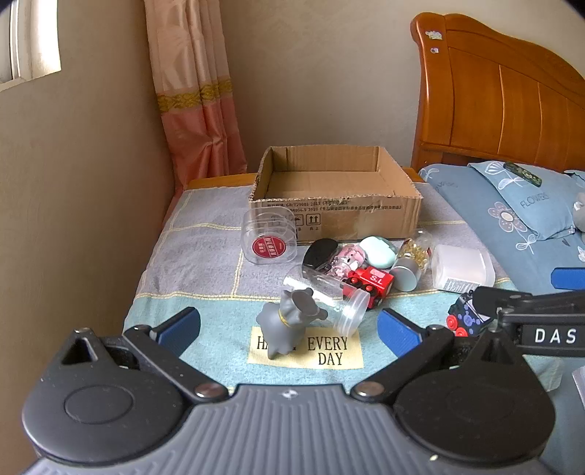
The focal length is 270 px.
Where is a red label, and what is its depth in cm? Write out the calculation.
Position in the image: (269, 246)
Edges: (252, 247), (286, 247)
Apparent size = 286 - 252 = 34 px
Physical size ~ 4.5 cm
Distance = focal length * physical size / apparent size = 270 * 4.5 / 34 = 35.7 cm
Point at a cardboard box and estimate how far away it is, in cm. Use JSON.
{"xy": [338, 182], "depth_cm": 54.4}
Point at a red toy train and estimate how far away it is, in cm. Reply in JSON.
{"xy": [374, 281], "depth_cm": 31.0}
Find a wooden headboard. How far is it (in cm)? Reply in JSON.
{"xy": [498, 96], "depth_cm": 70.8}
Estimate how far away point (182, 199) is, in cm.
54.2
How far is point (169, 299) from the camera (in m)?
0.333
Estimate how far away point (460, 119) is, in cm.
77.8
